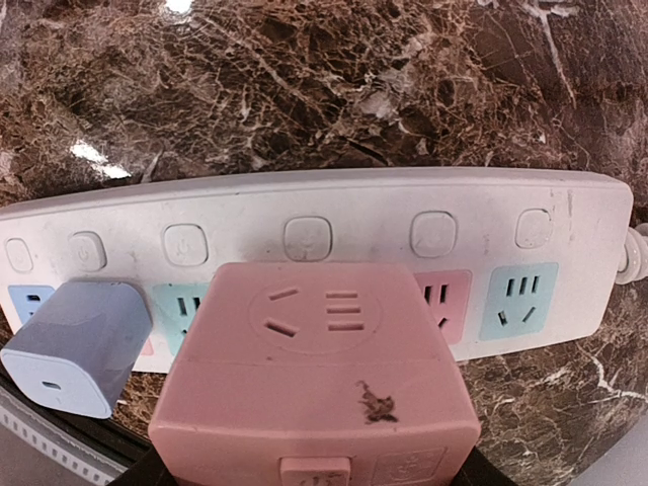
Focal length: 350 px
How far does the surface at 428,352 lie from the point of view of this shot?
66 mm
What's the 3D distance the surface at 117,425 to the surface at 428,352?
227 mm
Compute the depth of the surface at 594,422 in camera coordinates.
212 mm
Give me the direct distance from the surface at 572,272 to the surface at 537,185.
46 mm
